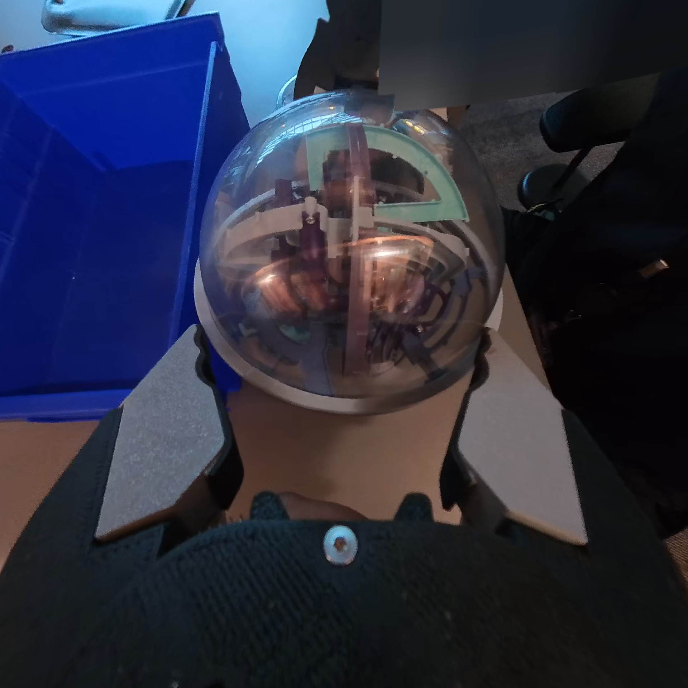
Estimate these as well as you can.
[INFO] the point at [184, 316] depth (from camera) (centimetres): 15.0
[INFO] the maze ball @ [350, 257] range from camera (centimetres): 10.1
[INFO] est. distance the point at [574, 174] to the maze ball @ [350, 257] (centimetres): 145.0
